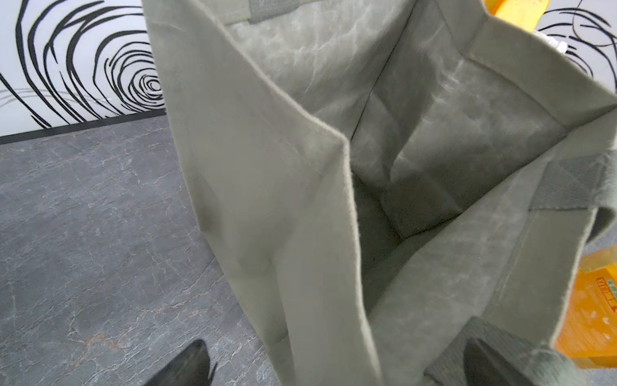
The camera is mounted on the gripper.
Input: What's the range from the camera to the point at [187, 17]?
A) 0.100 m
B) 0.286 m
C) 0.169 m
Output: A
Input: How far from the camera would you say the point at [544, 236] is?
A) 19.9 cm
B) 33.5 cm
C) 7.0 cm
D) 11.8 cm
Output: D
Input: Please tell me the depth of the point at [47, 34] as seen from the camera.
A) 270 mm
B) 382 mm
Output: B
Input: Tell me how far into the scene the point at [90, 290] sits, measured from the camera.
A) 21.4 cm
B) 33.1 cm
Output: B
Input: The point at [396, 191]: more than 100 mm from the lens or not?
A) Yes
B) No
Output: A
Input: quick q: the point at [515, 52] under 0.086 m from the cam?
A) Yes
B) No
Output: B
